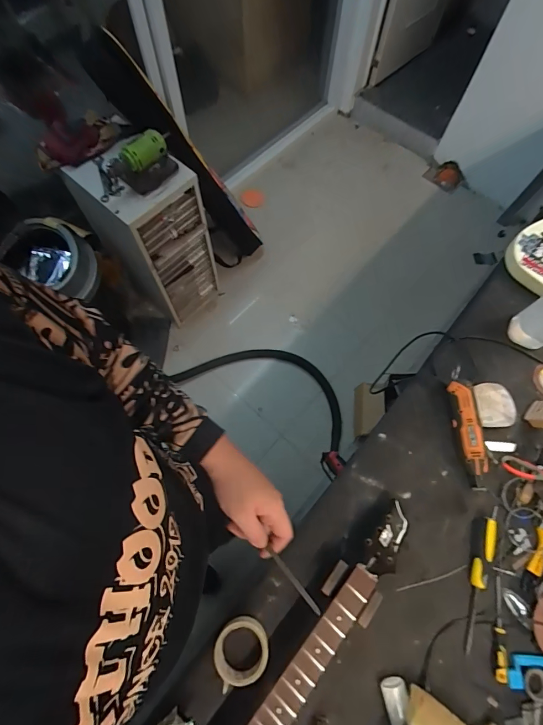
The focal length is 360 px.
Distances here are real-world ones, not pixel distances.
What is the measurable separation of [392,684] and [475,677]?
157 millimetres

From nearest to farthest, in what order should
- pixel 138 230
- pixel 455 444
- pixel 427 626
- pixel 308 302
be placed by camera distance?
pixel 427 626 → pixel 455 444 → pixel 138 230 → pixel 308 302

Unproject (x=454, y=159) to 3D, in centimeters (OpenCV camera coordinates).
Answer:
(105.7, -117.6, 210.6)

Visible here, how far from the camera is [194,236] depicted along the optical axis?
1375 mm

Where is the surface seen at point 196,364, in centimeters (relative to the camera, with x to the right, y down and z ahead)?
(-34.4, 1.1, 167.0)

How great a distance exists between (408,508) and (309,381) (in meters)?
0.913

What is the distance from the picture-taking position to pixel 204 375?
5.445 feet

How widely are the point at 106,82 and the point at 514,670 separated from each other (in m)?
1.668

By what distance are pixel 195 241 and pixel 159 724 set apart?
4.397ft

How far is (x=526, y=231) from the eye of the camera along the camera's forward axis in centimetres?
100.1

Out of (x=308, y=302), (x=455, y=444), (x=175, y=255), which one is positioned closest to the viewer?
(x=455, y=444)

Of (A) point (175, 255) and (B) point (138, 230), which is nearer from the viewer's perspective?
(B) point (138, 230)

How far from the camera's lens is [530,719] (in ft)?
2.101

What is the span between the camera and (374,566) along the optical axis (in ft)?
2.202

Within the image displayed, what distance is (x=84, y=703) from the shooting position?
0.253 metres

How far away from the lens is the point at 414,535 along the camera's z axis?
0.743 metres

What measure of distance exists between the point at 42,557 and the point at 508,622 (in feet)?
2.749

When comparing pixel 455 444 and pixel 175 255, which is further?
pixel 175 255

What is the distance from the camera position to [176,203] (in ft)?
3.880

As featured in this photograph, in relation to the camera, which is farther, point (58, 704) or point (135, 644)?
point (135, 644)

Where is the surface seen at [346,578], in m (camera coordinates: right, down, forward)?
(0.135, 0.387, 0.653)

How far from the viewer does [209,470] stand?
481mm

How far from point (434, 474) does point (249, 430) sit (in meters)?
0.903
